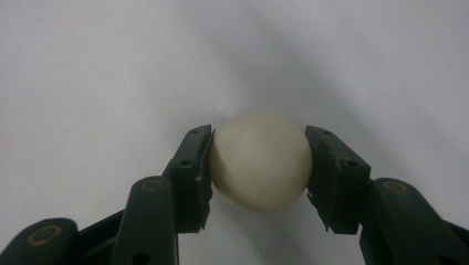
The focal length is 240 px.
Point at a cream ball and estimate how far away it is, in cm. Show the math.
Pixel: (260, 160)
Edge pixels: (209, 162), (311, 162)
Apparent size = 311 - 209 = 102 px
Real size: about 3.3 cm
Distance from the camera = focal length * real size / apparent size = 240 * 3.3 / 102 = 7.8 cm
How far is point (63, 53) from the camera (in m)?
0.126
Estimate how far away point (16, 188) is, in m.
0.121
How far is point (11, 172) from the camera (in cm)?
12.2
